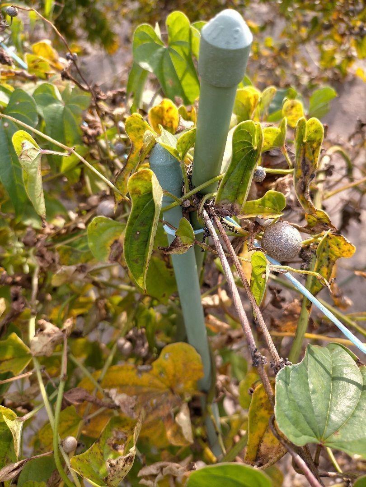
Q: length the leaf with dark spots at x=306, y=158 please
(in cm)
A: 5.9
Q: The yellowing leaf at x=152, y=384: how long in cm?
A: 10.7
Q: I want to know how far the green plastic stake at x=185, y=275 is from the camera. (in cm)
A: 41.3
